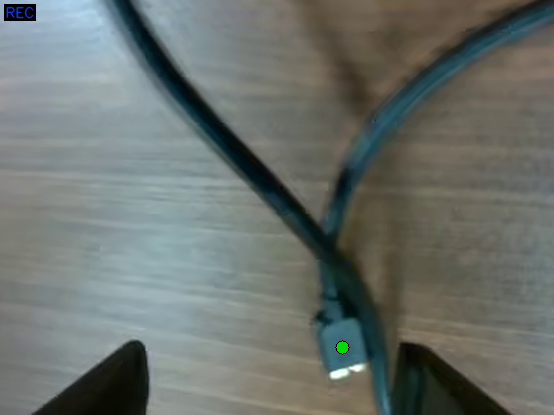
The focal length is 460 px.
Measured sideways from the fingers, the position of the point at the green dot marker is 2.0 cm to the right.
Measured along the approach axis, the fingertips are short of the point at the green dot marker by 3.9 cm.
